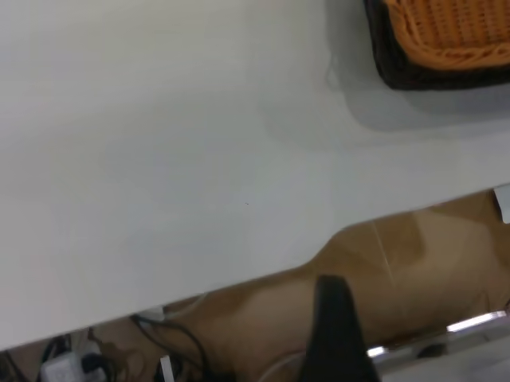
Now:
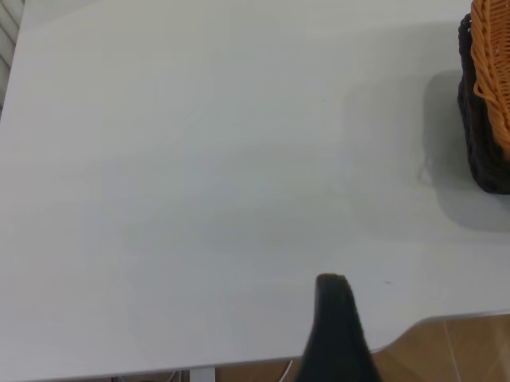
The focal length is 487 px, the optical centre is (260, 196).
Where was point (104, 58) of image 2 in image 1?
out of view
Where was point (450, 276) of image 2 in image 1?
[362, 180]
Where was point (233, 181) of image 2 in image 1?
[132, 109]
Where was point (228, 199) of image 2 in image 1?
[130, 131]
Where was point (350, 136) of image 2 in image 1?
[251, 42]
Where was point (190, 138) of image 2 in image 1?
[73, 64]
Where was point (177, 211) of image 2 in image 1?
[75, 152]
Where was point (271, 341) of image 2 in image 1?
[199, 272]
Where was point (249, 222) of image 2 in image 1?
[158, 154]
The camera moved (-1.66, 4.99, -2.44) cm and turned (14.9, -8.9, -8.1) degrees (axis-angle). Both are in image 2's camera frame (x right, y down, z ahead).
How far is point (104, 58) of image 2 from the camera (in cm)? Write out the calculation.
In image 1: out of view, so can't triangulate
Estimated depth ≈ 62.8 cm
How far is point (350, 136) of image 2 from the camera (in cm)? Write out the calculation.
In image 1: (251, 42)
Lens distortion: small
Without the rotation = (251, 42) rotated by (-14.9, 8.9, 8.1) degrees = (338, 178)
Shift in y = 178 - 136 = 42 px
Pixels from centre = 178 - 196 = -18 px
Depth = (focal length · move down - pixels from centre · move ahead) / shift = (487 · 4.99 - (-18) · (-2.44)) / 42 = (2430.13 - 43.92) / 42 = 2386.21 / 42 = 56.8 cm
